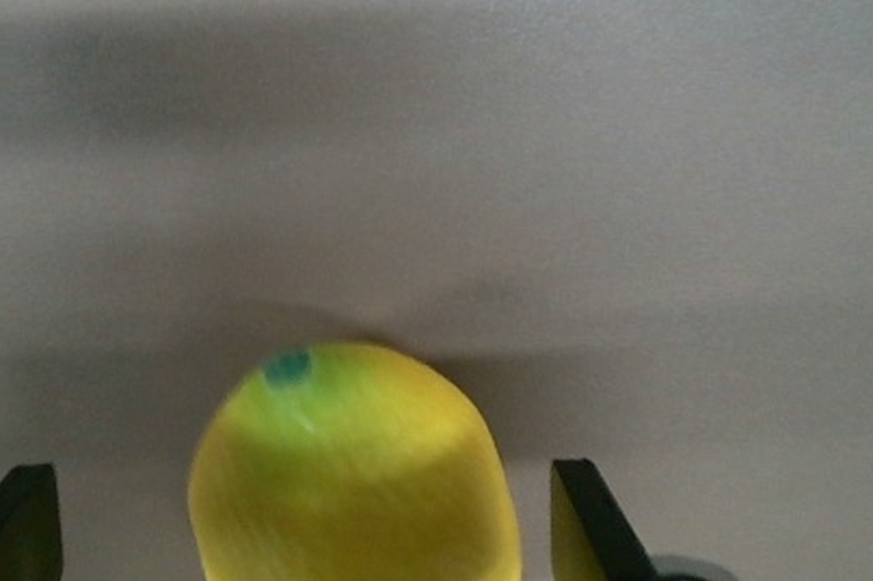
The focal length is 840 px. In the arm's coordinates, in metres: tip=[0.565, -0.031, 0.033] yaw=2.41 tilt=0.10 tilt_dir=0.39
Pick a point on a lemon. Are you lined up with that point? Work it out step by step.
Lemon: at (348, 495)
Spot straight below the gripper: (306, 474)
Error right in the picture ≈ 0.009 m
Error up in the picture ≈ 0.008 m, after correcting for the viewing angle (in raw pixels, the point is below the landing spot)
Picture right, in the arm's axes = (cos(yaw), sin(yaw)) = (cos(2.41), sin(2.41)) = (-0.744, 0.668)
Picture up, in the arm's axes = (-sin(yaw), cos(yaw)) = (-0.668, -0.744)
Move = error right * picture right + error up * picture up = 0.009 * (-0.744, 0.668) + 0.008 * (-0.668, -0.744) = (-0.012, 0.000) m
Goal = tip + move = (0.565, -0.031) + (-0.012, 0.000) = (0.553, -0.031) m
Length of the move = sqrt((-0.012)^2 + 0.000^2) = 0.012 m
Lined up (within 0.02 m)? 0.012 < 0.02, so yes
